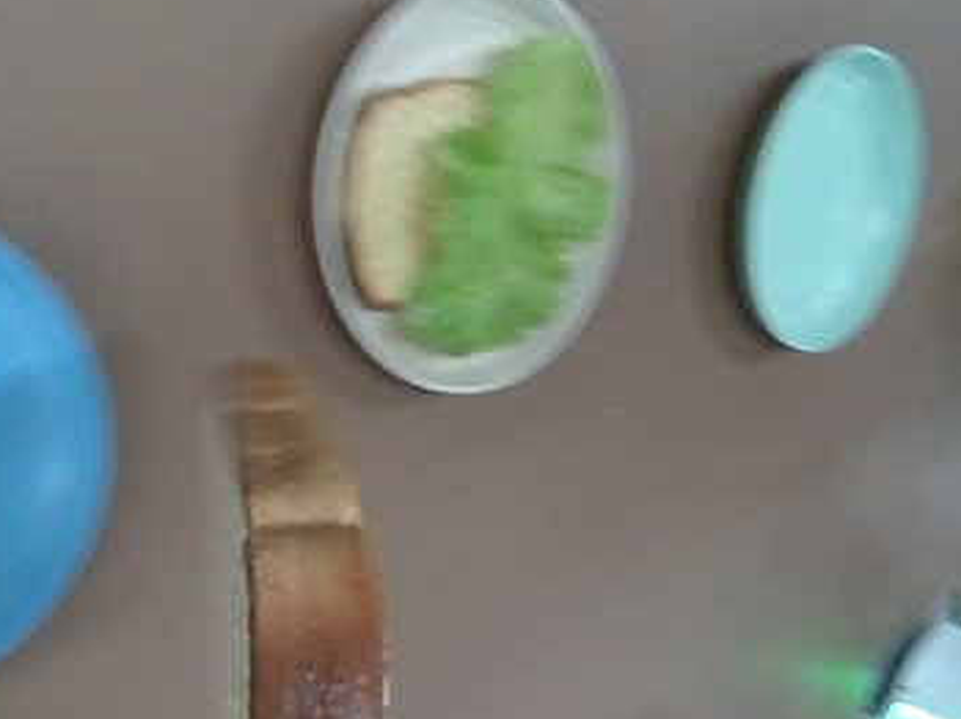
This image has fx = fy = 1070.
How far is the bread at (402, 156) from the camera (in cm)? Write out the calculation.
True size ≈ 10.2 cm
Edges: (354, 279), (432, 81)
Size in the image = sqrt((432 - 354)^2 + (279 - 81)^2) = 213 px
Distance from the camera = focal length * true size / size in the image = 1070 * 10.2 / 213 = 51.2 cm
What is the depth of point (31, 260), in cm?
42.9
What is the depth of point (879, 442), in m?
0.929
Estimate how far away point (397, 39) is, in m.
0.490
